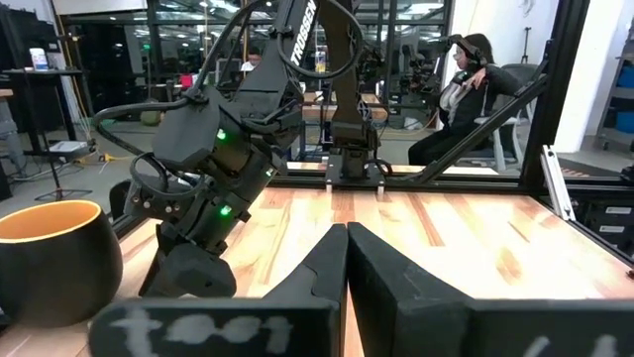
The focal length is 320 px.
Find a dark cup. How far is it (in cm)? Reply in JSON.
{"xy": [60, 251], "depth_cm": 28.5}
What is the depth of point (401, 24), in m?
3.669
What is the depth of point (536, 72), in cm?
60.9
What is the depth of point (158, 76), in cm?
414.2
